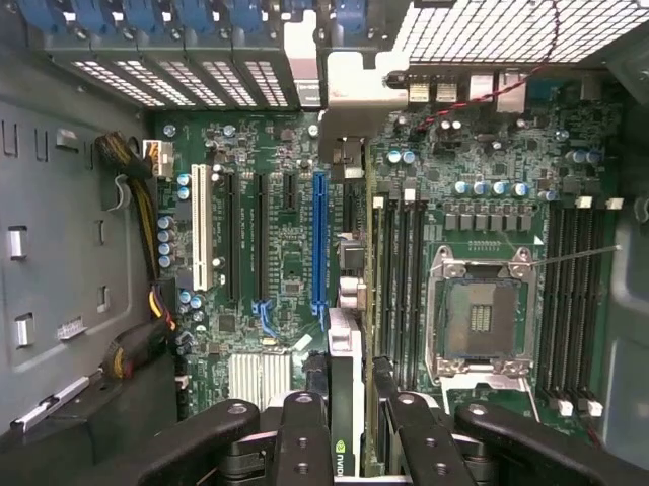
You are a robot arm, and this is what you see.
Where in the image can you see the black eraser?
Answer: not in the image
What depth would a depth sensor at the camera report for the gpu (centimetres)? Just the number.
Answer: 13.6
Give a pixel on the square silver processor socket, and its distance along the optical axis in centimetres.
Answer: (479, 320), 28.5 centimetres
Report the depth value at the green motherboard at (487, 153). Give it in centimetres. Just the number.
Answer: 27.4
